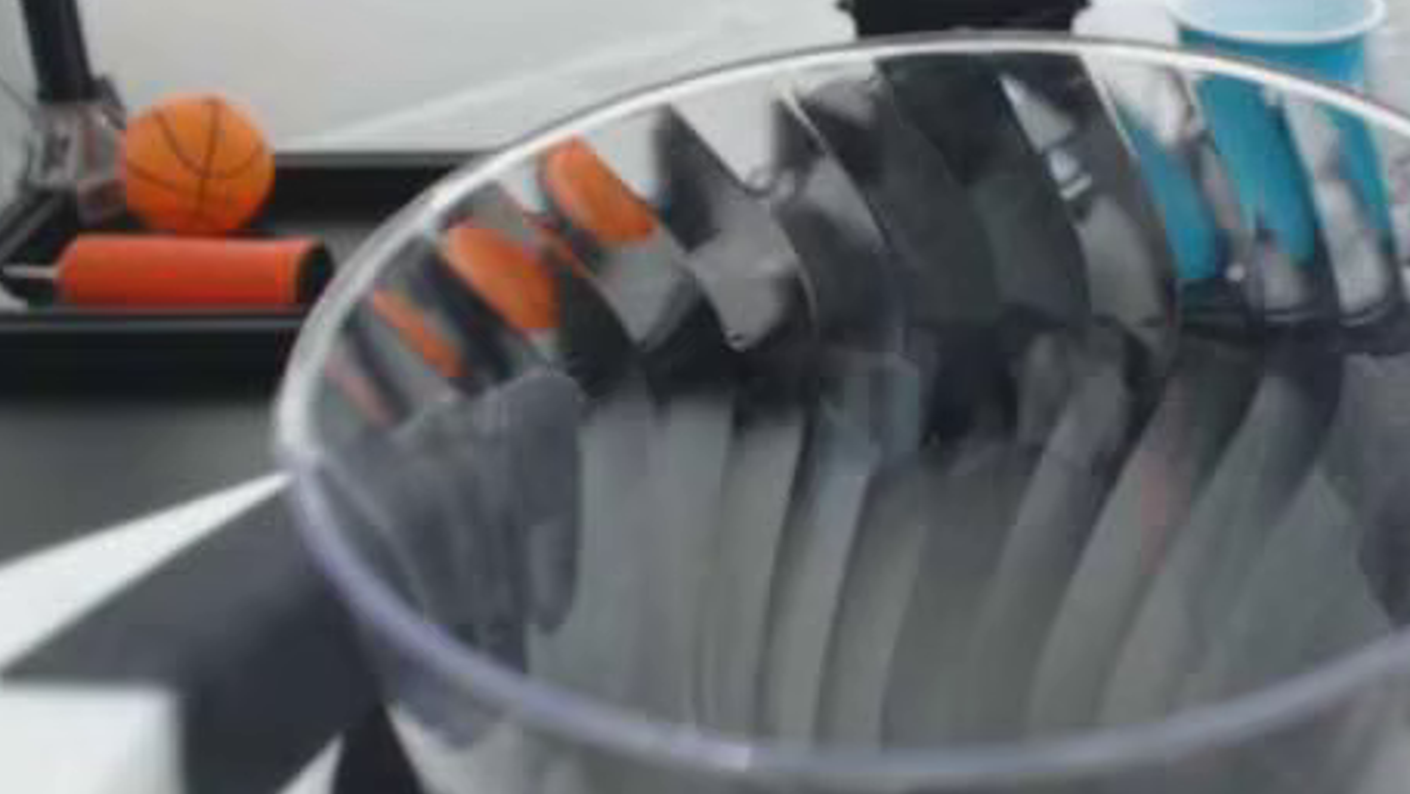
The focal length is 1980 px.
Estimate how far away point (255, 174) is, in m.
0.905
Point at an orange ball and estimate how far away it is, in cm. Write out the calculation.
Location: (193, 162)
Opposite edges: (119, 165), (273, 165)
Span in pixels = 273 - 119 = 154 px
Real span ~ 6.6 cm
Distance from the camera = focal length * real span / span in pixels = 1980 * 6.6 / 154 = 84.9 cm
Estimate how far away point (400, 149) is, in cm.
96.5
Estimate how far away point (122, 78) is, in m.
0.960
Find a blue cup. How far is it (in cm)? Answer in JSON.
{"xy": [1275, 20], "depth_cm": 85.4}
